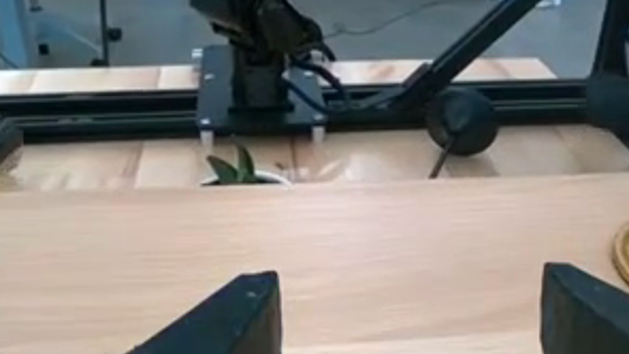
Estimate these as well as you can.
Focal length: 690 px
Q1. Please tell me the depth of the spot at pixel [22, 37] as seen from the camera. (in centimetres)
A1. 234.7

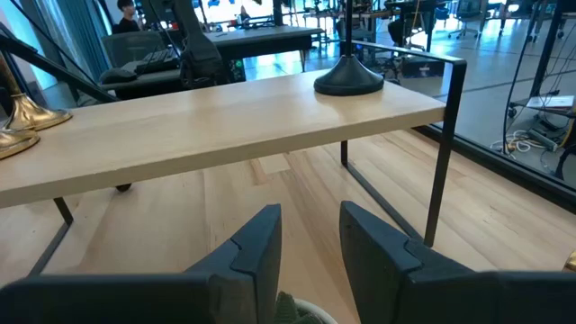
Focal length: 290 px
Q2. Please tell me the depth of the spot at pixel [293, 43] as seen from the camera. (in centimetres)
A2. 102.1

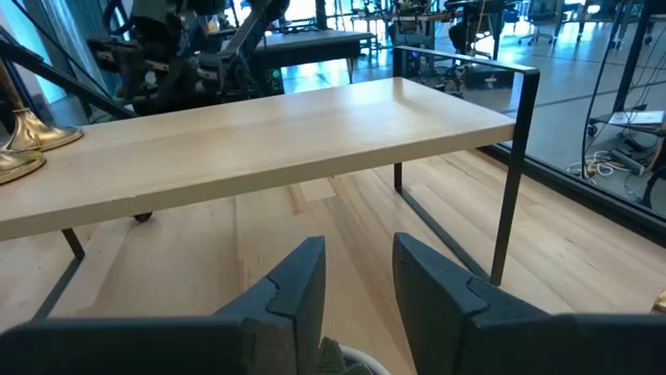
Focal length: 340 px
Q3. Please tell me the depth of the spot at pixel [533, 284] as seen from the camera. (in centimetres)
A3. 29.0

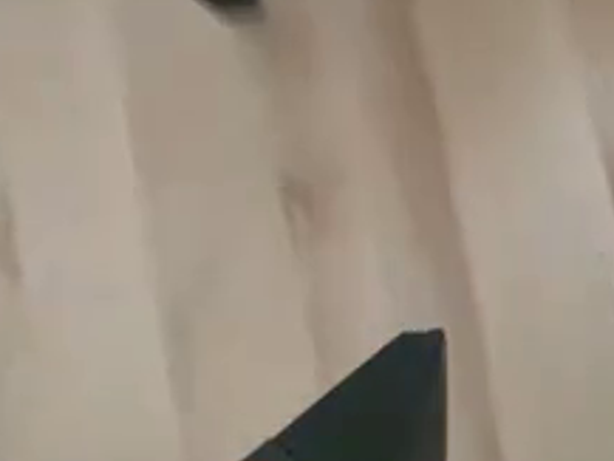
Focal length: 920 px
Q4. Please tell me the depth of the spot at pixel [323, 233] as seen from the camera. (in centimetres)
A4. 26.8

